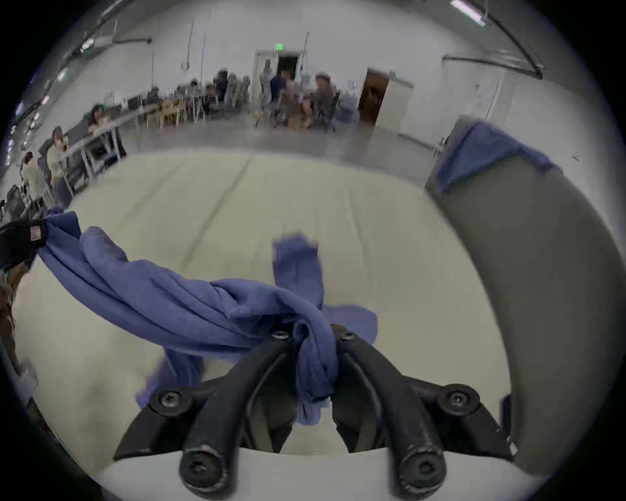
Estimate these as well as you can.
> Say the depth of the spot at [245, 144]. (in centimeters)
230.1
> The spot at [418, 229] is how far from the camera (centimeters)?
60.1
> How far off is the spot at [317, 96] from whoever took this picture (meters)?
2.757
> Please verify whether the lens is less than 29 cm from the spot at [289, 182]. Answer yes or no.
No
